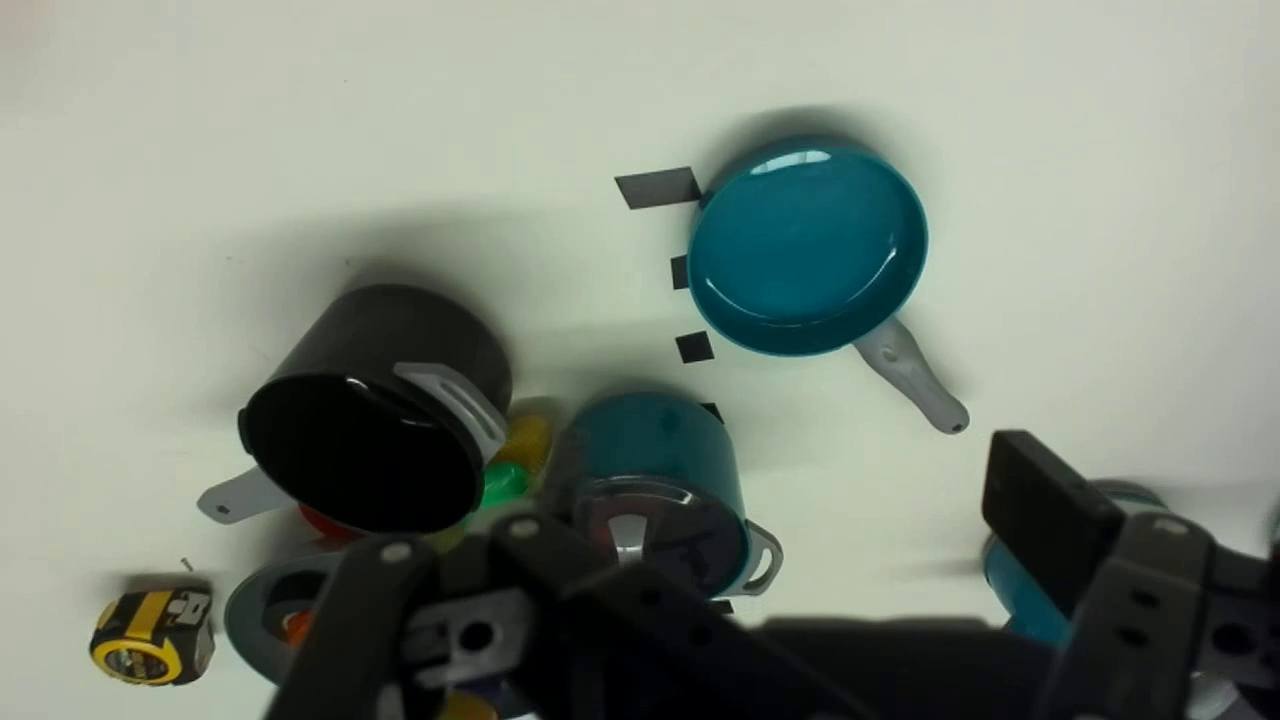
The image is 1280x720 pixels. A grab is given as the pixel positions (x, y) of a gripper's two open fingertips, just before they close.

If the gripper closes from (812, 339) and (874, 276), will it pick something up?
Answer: No

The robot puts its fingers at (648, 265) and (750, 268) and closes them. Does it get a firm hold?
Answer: Yes

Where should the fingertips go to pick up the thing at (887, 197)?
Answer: [[864, 218], [937, 189]]

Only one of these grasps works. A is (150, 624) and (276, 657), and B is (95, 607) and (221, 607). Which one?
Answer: B

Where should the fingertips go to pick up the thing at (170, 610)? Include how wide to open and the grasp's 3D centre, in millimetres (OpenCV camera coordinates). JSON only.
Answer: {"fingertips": [[99, 600], [226, 644]], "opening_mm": 89, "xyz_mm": [-346, 190, 533]}

